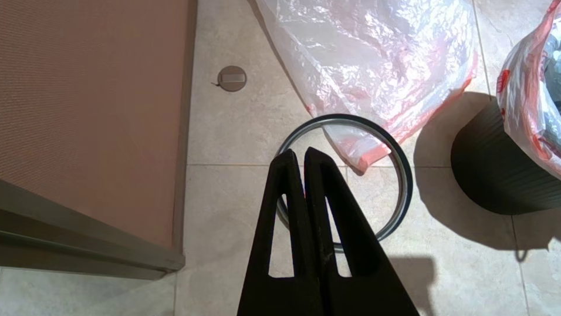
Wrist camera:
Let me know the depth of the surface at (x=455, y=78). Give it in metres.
0.801
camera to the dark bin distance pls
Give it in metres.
0.620
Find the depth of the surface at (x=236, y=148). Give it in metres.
0.740
